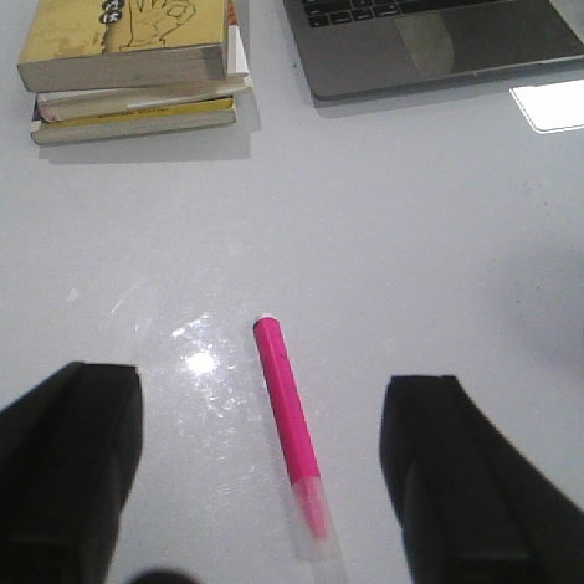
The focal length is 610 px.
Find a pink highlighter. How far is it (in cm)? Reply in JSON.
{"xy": [285, 398], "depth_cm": 31.6}
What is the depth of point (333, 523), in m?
0.292
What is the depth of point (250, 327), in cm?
36.0
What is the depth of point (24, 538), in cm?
7.4
